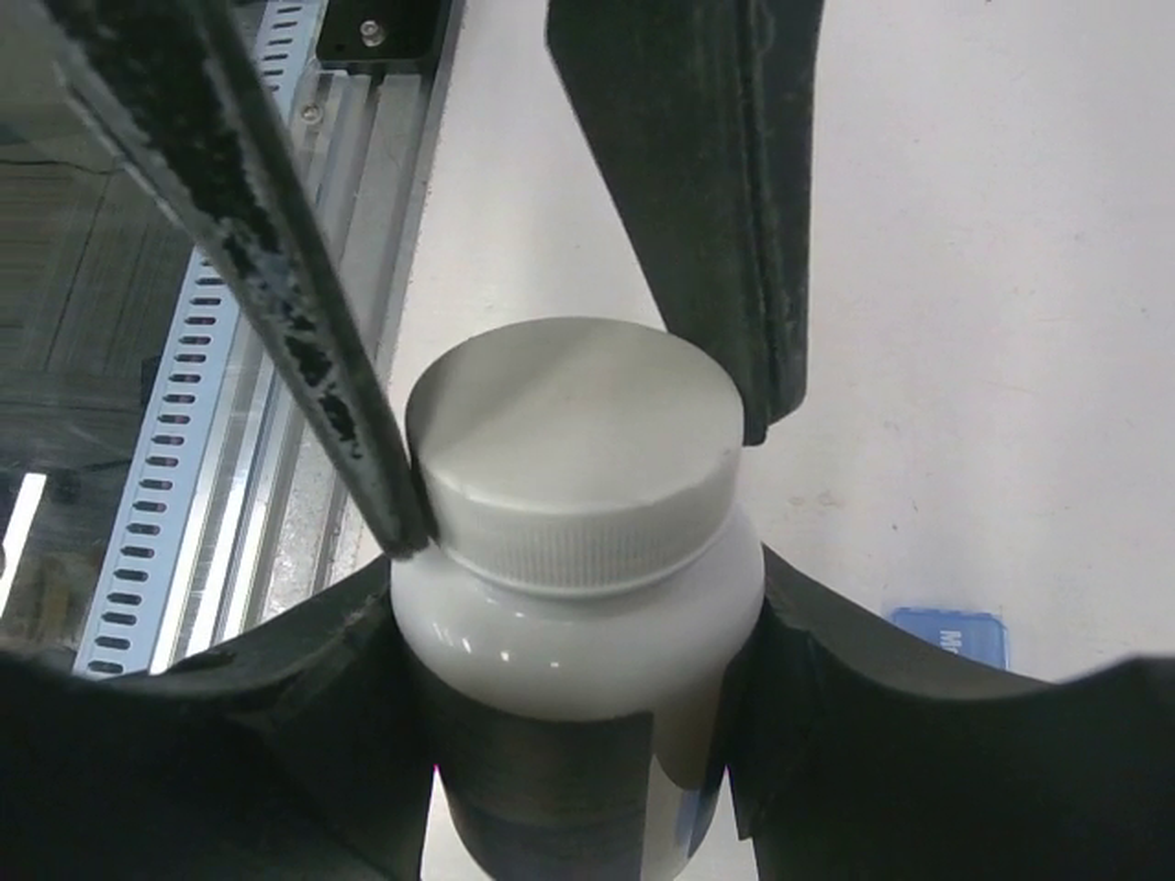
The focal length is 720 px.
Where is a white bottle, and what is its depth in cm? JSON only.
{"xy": [577, 613], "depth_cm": 7.9}
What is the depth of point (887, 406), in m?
0.30
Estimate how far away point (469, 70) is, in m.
0.38
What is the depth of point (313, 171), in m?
0.38
